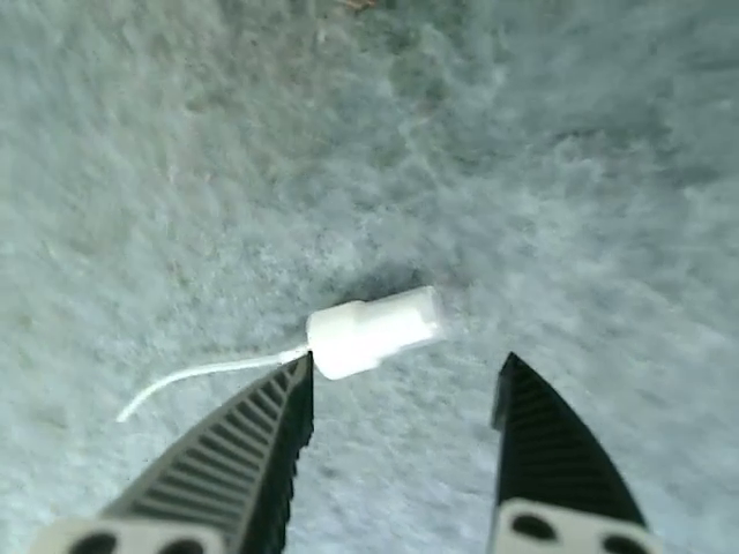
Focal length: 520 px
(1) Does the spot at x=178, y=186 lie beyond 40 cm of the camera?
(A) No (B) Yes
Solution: (A) No
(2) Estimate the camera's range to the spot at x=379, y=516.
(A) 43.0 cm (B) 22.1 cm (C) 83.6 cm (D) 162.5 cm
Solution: (B) 22.1 cm
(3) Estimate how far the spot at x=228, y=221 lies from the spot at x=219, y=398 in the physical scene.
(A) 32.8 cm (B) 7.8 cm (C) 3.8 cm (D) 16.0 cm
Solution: (B) 7.8 cm
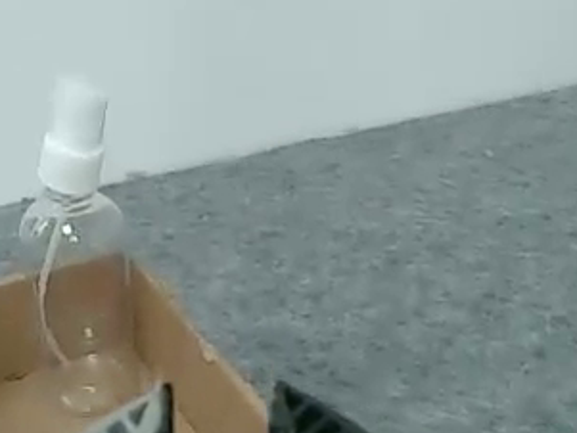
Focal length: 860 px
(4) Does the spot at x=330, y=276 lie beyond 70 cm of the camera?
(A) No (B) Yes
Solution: (A) No
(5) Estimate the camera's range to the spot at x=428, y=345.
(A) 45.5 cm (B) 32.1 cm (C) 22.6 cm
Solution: (A) 45.5 cm
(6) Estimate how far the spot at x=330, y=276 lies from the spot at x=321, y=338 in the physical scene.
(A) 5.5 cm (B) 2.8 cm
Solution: (A) 5.5 cm
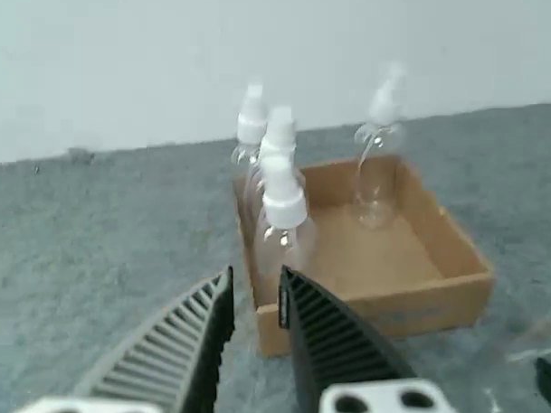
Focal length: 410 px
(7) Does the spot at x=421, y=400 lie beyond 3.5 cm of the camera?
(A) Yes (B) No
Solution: (A) Yes
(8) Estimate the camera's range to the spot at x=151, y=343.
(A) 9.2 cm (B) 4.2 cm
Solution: (A) 9.2 cm
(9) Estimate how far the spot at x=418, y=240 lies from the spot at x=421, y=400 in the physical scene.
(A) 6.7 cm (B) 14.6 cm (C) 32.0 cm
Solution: (C) 32.0 cm
